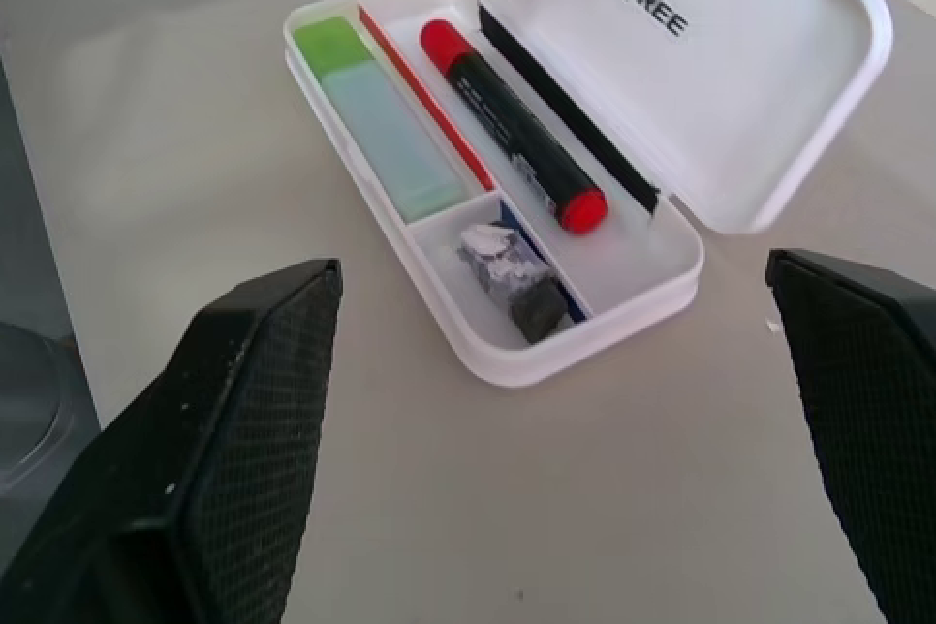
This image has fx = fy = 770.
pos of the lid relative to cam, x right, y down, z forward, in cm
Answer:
[6.8, -6.0, 25.2]
